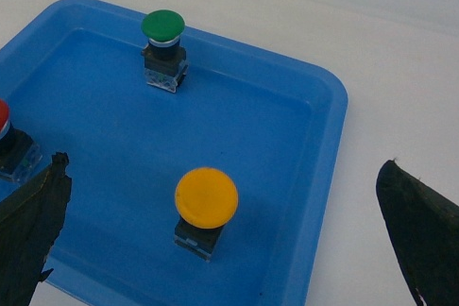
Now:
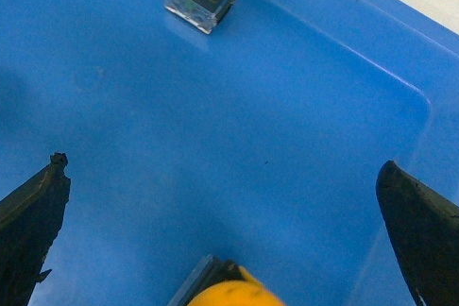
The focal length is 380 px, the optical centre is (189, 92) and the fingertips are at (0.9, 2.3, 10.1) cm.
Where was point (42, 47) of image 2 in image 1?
[79, 115]
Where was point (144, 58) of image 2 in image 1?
[140, 112]
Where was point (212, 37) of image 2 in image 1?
[178, 94]
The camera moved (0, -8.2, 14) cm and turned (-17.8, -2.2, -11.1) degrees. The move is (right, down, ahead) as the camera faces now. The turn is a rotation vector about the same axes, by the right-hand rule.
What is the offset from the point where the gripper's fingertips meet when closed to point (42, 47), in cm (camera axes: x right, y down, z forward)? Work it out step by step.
Match in image 1: (79, 115)
Lens distortion: small
Corrected for the turn = (79, 115) rotated by (17.8, 2.2, 11.1) degrees = (100, -25)
Parallax in y = -25 − 47 = -72 px
Pixels from centre = -25 − 92 = -117 px
Depth = (focal length × move down − pixels from centre × move ahead) ÷ parallax = (380 × (-8.2) − (-117) × 14) ÷ (-72) = (-3116 − (-1638)) ÷ (-72) = -1478 ÷ (-72) = 20.5 cm
Right of the camera = (x − centre x) × depth ÷ focal length = (42 − 189) × 20.5 ÷ 380 = -7.9 cm
Down from the camera = (y − centre y) × depth ÷ focal length = (47 − 92) × 20.5 ÷ 380 = -2.4 cm
From the fingertips = (right, down, depth) − fingertips = (-7.9, -2.4, 20.5) − (0.9, 2.3, 10.1) = (-8.8, -4.7, 10.4) cm
Between the fingers? no
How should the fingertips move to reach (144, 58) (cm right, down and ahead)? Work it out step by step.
Match in image 1: (140, 112)
Lens distortion: small
Corrected for the turn = (140, 112) rotated by (17.8, 2.2, 11.1) degrees = (162, -16)
Parallax in y = -16 − 58 = -74 px
Pixels from centre = -16 − 92 = -108 px
Depth = (focal length × move down − pixels from centre × move ahead) ÷ parallax = (380 × (-8.2) − (-108) × 14) ÷ (-74) = (-3116 − (-1512)) ÷ (-74) = -1604 ÷ (-74) = 21.7 cm
Right of the camera = (x − centre x) × depth ÷ focal length = (144 − 189) × 21.7 ÷ 380 = -2.6 cm
Down from the camera = (y − centre y) × depth ÷ focal length = (58 − 92) × 21.7 ÷ 380 = -1.9 cm
From the fingertips = (right, down, depth) − fingertips = (-2.6, -1.9, 21.7) − (0.9, 2.3, 10.1) = (-3.5, -4.2, 11.6) cm
Between the fingers? no
